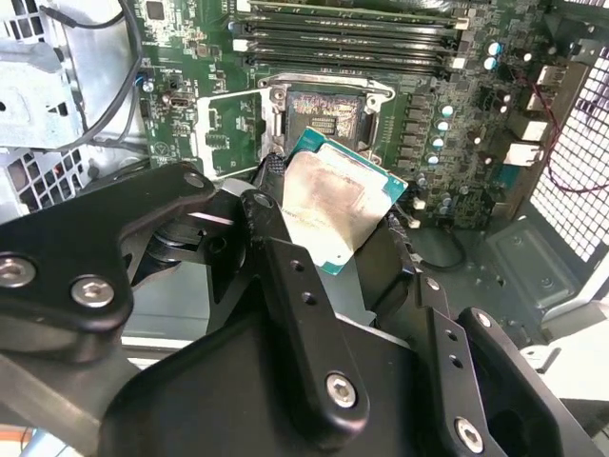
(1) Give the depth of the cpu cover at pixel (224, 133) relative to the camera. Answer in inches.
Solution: 12.0 in
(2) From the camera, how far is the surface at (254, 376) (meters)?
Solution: 0.066 m
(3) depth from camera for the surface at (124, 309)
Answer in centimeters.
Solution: 6.1 cm
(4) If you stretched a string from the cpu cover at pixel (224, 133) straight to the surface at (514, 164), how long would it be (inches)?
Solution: 9.2 in
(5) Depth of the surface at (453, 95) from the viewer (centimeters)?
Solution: 28.2 cm
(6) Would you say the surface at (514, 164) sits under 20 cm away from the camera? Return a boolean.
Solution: false
